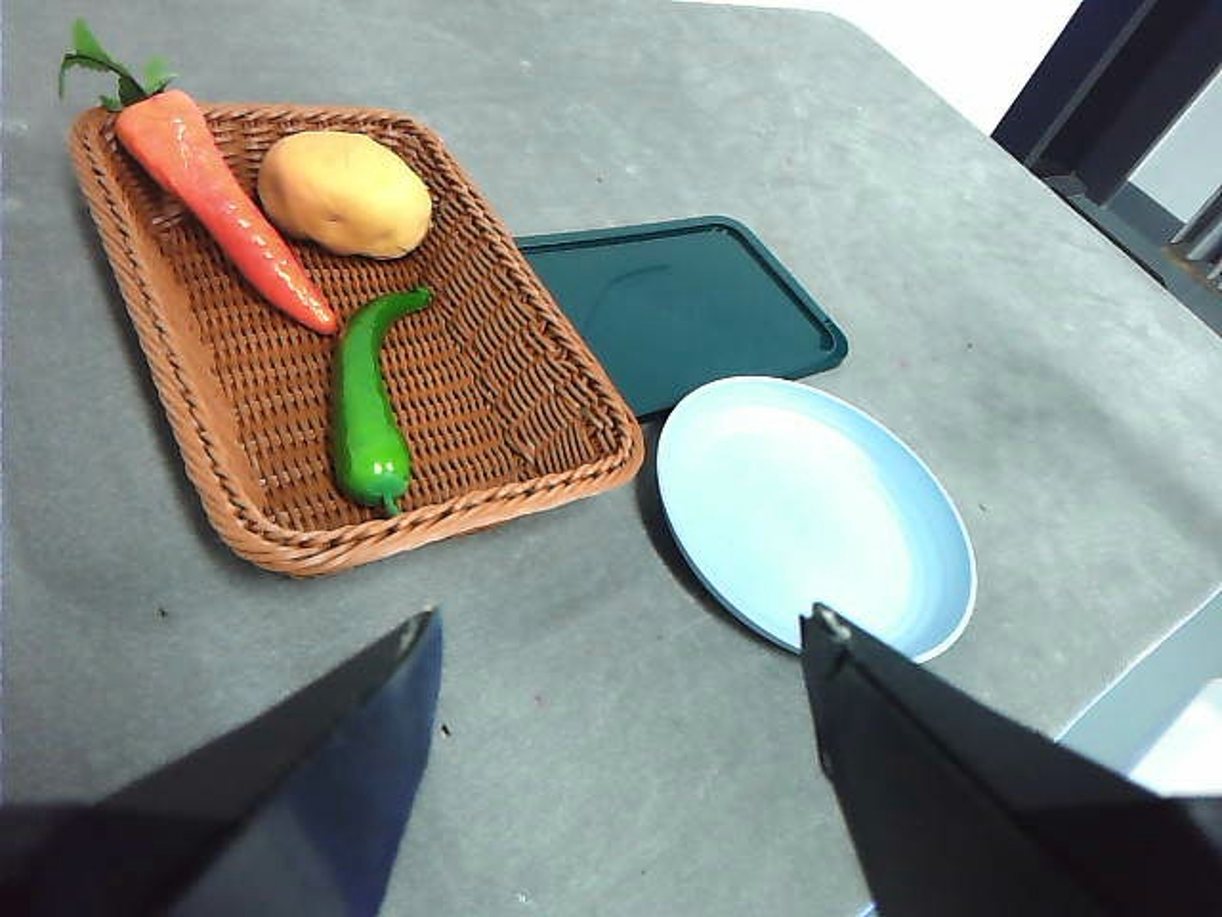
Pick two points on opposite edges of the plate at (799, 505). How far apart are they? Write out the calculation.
Actual size ≈ 19.8 cm
Opposite edges: (687, 397), (940, 650)
Size in the image = sqrt((940 - 687)^2 + (650 - 397)^2) = 358 px
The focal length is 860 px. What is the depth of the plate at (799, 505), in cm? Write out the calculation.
Distance from the camera = focal length * actual size / size in the image = 860 * 19.8 / 358 = 47.6 cm
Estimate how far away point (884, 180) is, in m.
0.867
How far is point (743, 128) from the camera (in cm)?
83.0
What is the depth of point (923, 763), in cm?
9.2
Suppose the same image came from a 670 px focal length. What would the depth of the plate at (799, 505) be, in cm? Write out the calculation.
Distance from the camera = focal length * actual size / size in the image = 670 * 19.8 / 358 = 37.1 cm
